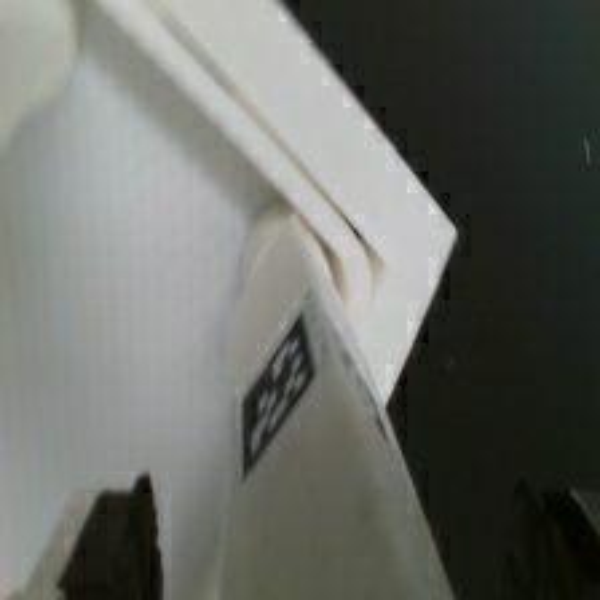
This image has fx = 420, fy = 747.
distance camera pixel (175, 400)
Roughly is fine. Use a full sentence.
Along the camera's viewing axis, pixel (175, 400) is 18 cm out.
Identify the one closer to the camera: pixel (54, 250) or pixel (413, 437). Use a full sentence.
In the depth comparison of pixel (54, 250) and pixel (413, 437), the closer one is pixel (54, 250).
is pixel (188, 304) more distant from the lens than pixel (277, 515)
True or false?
True.
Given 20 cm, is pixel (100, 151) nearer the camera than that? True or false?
True.
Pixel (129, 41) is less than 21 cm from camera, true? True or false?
True.
